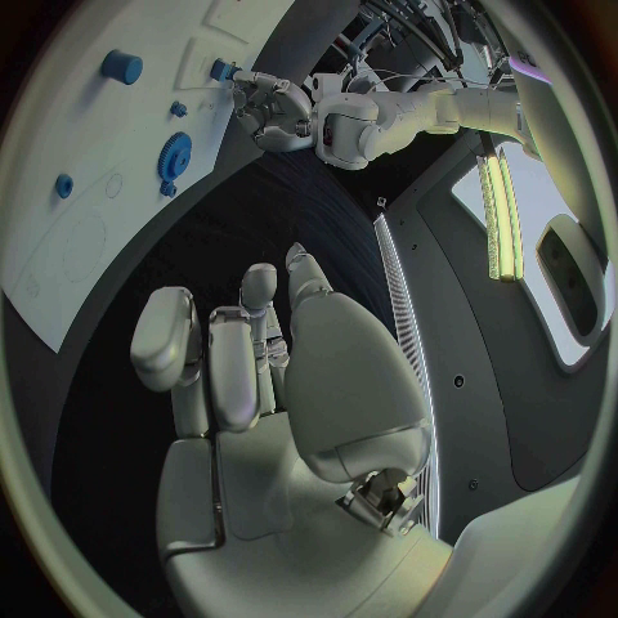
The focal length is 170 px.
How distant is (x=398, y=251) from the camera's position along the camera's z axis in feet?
6.864

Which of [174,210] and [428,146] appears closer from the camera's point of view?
[174,210]

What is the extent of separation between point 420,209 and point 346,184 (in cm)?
127.2

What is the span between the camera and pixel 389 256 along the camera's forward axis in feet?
7.223

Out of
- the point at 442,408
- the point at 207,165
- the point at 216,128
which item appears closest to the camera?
the point at 216,128

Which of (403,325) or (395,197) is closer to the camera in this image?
(403,325)

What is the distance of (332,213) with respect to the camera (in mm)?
1723

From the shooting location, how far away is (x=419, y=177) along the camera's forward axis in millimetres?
2149

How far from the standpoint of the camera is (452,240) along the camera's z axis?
1.398 m

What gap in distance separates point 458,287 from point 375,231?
70.35 inches

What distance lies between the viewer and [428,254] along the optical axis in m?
1.645

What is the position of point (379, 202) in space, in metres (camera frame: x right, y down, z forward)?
(1.316, -1.498, 2.694)

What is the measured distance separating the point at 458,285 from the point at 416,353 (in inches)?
25.98

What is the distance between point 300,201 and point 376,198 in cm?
202.2

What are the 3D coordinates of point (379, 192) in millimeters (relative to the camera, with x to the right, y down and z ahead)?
(1282, -1601, 2581)

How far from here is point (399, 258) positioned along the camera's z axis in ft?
6.655

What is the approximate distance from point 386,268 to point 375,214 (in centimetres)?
114.0

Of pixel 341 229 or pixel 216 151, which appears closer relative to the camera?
pixel 216 151

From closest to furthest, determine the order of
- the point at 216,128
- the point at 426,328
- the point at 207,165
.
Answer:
the point at 216,128, the point at 207,165, the point at 426,328

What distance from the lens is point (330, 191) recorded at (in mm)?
2024

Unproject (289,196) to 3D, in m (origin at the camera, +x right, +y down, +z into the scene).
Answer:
(-0.120, -0.698, 1.241)

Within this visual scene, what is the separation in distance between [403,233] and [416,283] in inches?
30.56

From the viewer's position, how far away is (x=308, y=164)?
196.4 centimetres
